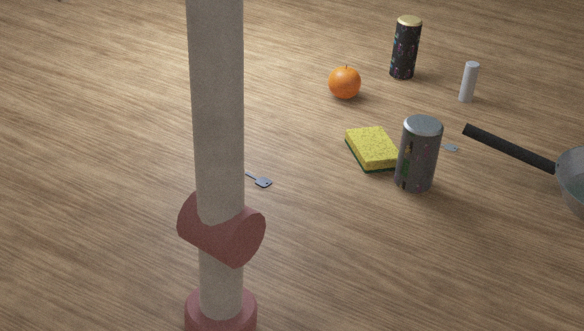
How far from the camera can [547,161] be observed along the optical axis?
1233 millimetres

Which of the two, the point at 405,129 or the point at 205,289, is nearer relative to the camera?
the point at 205,289

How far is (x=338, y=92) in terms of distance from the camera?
1436mm

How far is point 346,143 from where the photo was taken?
4.336 feet

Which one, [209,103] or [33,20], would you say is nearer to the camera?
[209,103]

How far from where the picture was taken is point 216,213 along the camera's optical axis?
0.802 m

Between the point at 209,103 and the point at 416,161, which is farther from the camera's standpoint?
the point at 416,161

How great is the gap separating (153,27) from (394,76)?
58.8 centimetres

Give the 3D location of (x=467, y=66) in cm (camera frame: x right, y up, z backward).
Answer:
(35.6, 20.0, -144.0)

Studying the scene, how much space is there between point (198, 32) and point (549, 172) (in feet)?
2.584

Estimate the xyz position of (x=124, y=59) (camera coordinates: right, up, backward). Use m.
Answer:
(-0.366, 0.231, -1.550)

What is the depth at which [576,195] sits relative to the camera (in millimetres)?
1228

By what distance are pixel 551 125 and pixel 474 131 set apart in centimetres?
26.4

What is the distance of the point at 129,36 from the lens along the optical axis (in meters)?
1.645

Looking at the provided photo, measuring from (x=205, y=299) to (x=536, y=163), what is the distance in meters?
0.659

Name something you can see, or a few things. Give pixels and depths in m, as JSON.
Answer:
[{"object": "can", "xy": [418, 153], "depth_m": 1.160}, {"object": "cylinder", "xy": [469, 81], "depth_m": 1.453}, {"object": "key", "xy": [260, 181], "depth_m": 1.207}, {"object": "sponge", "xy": [372, 149], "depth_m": 1.269}]

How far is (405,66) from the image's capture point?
1523 mm

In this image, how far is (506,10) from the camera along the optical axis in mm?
1923
